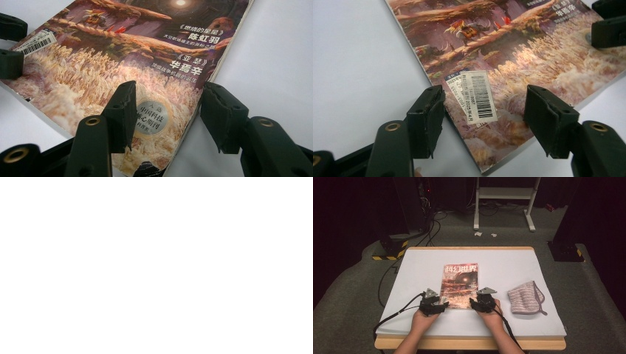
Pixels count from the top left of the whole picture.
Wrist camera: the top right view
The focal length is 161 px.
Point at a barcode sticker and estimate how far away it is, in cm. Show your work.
Position in the image: (479, 96)
Endpoints: (474, 71), (482, 122)
Span in the image = √((482 - 474)² + (122 - 71)²) = 52 px
True span ≈ 3.5 cm
Distance = focal length · true span / span in the image = 161 · 3.5 / 52 = 10.8 cm
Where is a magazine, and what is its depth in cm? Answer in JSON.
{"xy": [505, 55], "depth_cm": 12.4}
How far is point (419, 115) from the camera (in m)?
0.066
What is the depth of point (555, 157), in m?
0.070
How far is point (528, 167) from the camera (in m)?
0.099
